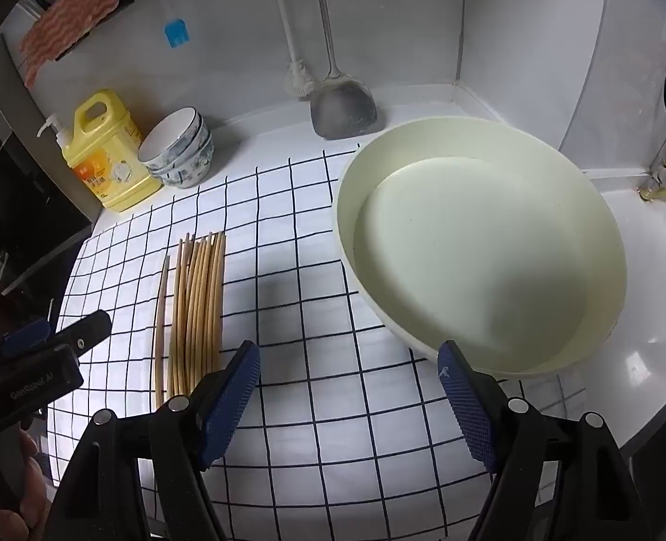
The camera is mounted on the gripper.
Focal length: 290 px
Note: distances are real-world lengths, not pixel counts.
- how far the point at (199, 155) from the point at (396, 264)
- 0.321 m.
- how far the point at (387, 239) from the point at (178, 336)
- 0.246 m.
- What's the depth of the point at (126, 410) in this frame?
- 0.245 m.
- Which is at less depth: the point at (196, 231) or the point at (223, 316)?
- The point at (223, 316).
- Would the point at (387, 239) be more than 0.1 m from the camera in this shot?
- Yep.
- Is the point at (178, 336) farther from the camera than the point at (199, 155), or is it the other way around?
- The point at (199, 155).
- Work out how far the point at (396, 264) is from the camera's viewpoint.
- 0.260 m.
